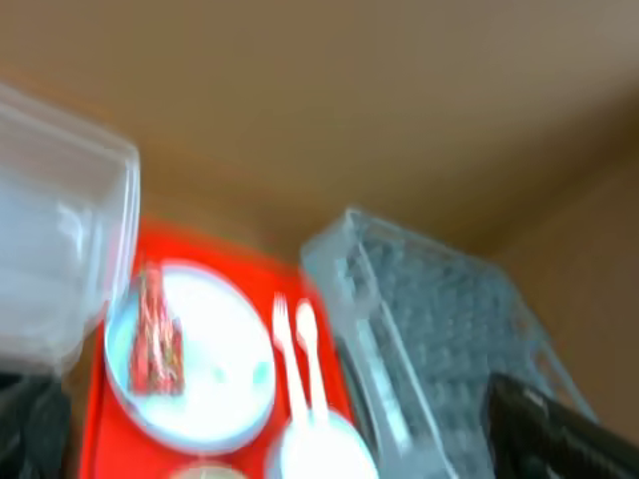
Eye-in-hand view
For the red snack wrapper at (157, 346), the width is 4 cm.
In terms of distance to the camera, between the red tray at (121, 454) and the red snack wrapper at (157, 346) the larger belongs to the red snack wrapper.
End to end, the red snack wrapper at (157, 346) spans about 13 cm.
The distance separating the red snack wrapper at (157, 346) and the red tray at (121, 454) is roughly 9 cm.
